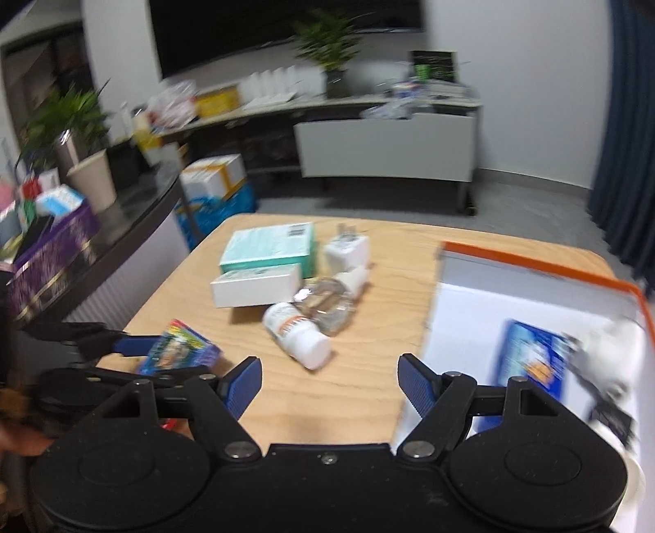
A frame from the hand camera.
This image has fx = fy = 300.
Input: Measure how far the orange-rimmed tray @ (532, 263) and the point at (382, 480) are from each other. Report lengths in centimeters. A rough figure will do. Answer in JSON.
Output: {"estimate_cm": 27}
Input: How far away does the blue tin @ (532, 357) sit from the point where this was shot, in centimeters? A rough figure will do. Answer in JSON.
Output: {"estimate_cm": 18}
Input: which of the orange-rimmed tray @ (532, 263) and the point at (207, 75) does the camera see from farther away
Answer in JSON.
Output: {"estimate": "point at (207, 75)"}
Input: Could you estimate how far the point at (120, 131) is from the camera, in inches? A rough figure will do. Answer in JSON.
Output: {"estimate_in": 61}
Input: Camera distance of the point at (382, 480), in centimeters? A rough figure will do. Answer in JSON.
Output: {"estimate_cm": 5}
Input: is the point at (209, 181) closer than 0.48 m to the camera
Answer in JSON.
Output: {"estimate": false}
